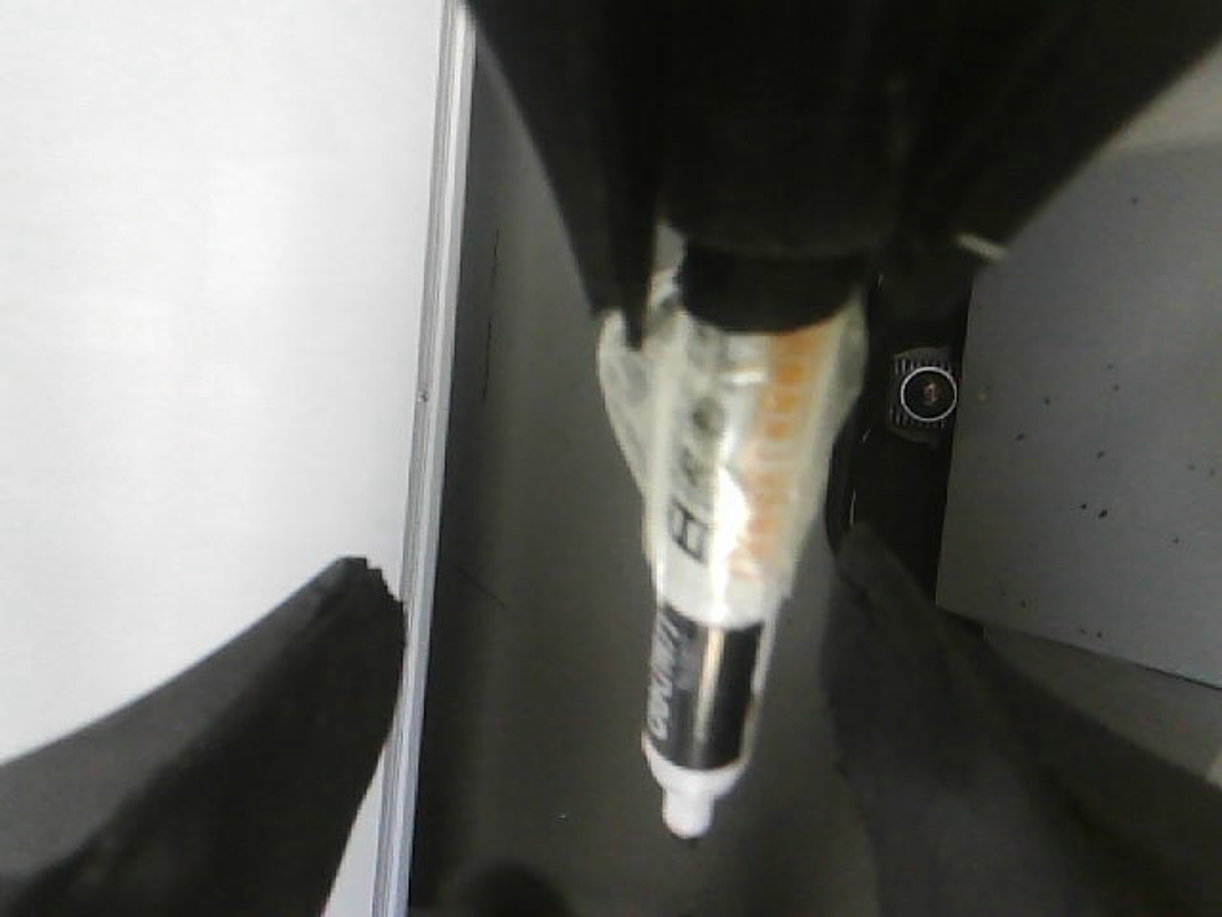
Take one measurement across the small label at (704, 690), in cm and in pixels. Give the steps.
Actual span ≈ 1.1 cm
Edge pixels: (650, 683), (751, 696)
Apparent span = √((751 − 650)² + (696 − 683)²) = 102 px
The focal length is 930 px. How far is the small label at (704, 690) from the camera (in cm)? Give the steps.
Depth = focal length × actual span ÷ apparent span = 930 × 1.1 ÷ 102 = 10.0 cm
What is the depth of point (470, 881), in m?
1.08
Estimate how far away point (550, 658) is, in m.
1.07
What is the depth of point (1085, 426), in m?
0.63
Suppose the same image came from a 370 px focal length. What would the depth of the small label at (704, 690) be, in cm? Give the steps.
Depth = focal length × actual span ÷ apparent span = 370 × 1.1 ÷ 102 = 4.0 cm
